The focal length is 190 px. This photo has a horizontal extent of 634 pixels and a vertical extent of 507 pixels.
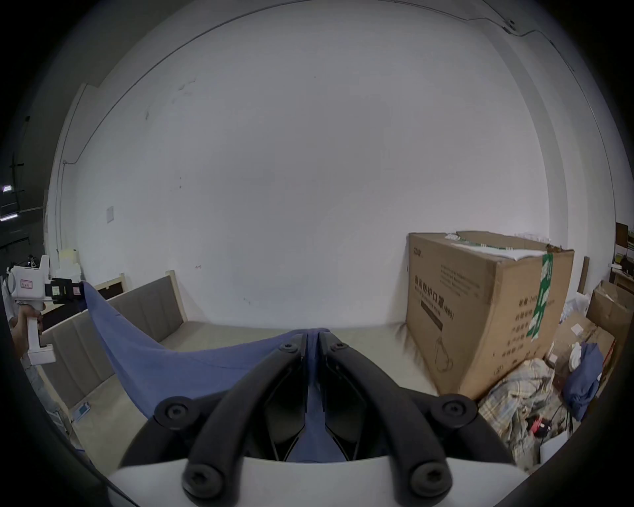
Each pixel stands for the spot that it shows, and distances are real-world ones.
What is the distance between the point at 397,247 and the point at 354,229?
0.242 m

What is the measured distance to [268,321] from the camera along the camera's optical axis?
3.576 ft

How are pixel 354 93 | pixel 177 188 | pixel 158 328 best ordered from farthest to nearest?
pixel 177 188 > pixel 158 328 > pixel 354 93

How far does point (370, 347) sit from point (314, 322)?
369mm

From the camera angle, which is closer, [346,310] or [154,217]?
[346,310]

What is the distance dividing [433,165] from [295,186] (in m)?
0.737

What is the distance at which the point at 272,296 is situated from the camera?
1.052 metres

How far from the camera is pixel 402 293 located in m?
0.946

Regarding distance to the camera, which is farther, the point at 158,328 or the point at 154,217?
the point at 154,217

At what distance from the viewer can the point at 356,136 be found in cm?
82.3

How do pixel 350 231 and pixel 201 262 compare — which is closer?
pixel 350 231

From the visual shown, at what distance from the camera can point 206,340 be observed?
0.930 meters

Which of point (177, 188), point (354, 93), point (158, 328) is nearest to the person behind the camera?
point (354, 93)

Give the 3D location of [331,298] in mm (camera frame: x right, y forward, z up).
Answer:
(78, 1004, -240)

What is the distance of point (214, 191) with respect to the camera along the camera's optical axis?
3.223ft

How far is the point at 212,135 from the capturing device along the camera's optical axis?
913 mm

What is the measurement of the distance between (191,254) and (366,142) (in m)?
1.268

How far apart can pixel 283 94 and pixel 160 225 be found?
1.250 meters

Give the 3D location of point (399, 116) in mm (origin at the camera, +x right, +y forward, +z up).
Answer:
(435, 757, 727)

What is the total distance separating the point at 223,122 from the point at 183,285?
1158mm

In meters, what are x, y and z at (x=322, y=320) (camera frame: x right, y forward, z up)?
(0.033, 1.035, -0.378)

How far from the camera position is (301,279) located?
100.8 centimetres

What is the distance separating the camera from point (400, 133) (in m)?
0.780
